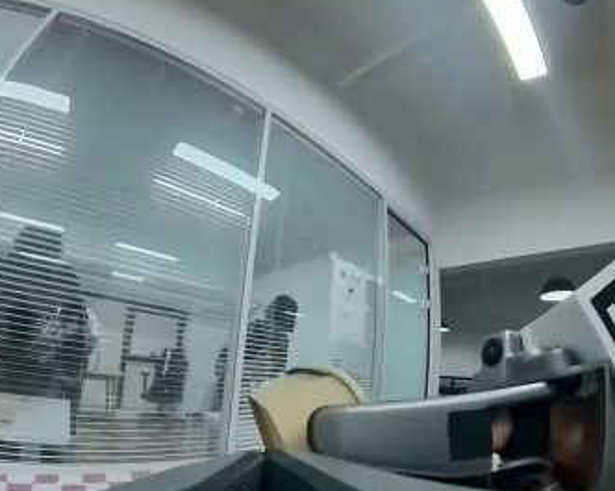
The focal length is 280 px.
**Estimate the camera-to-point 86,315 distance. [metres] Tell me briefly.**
Estimated at 0.64 m.

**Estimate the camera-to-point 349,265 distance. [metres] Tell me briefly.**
Estimated at 1.60 m.

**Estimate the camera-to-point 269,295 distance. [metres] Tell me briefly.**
Estimated at 1.14 m.

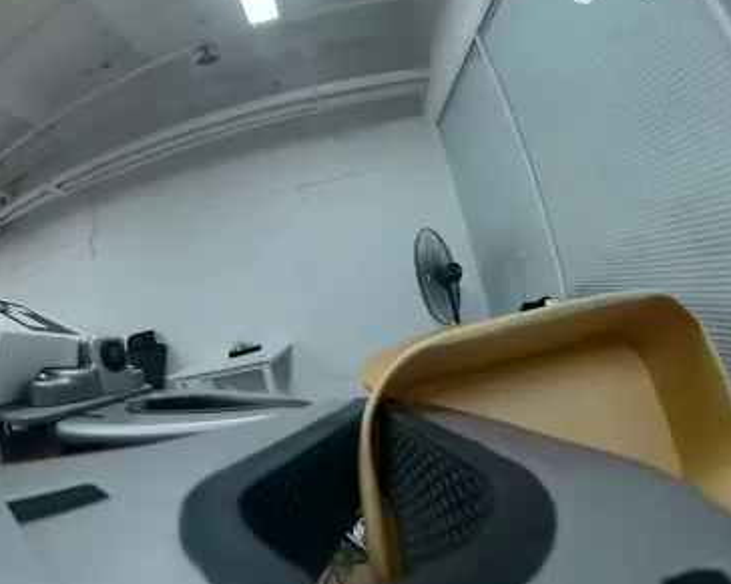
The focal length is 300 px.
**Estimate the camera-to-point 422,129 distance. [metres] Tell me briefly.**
Estimated at 2.66 m.

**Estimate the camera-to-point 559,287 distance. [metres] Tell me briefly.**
Estimated at 1.38 m.

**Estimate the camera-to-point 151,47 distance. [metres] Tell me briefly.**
Estimated at 1.91 m.

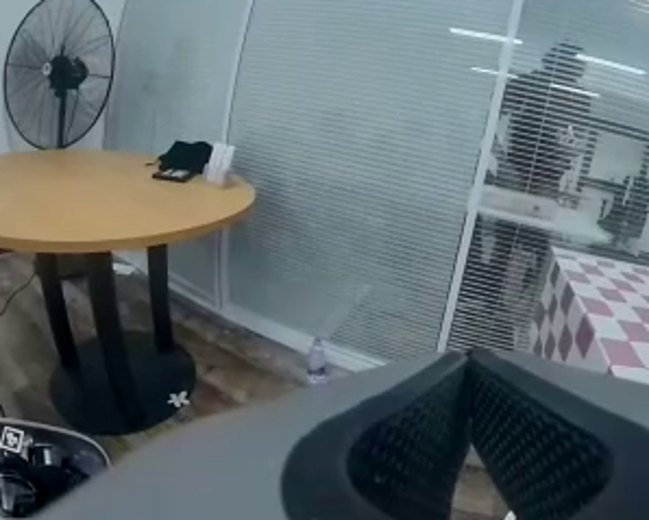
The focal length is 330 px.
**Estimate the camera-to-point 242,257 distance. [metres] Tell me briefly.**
Estimated at 1.59 m.

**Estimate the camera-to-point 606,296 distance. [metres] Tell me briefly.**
Estimated at 0.57 m.

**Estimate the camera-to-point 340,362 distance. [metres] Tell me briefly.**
Estimated at 1.47 m.

